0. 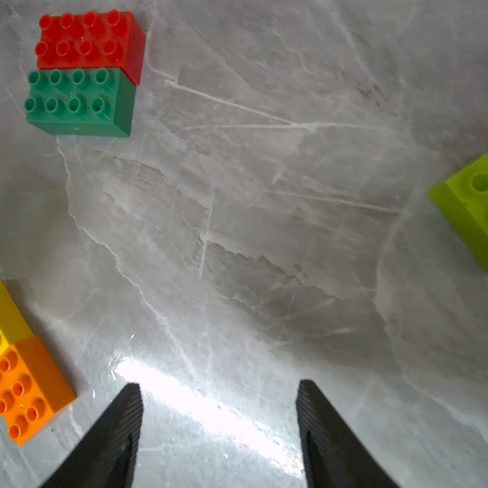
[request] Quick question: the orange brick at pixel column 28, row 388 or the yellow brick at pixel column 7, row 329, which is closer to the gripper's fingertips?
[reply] The orange brick
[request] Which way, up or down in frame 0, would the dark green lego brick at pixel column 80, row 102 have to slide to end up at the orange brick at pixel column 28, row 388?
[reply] Down
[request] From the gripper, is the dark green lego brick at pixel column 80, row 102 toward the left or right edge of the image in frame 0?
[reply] Left
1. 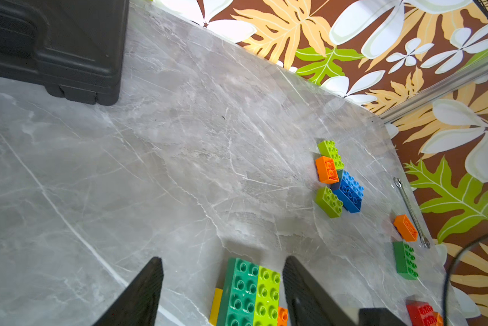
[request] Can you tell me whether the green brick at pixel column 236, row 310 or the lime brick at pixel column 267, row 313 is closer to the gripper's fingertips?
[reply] The green brick
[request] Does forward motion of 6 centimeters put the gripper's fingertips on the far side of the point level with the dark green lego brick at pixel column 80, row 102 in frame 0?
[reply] No
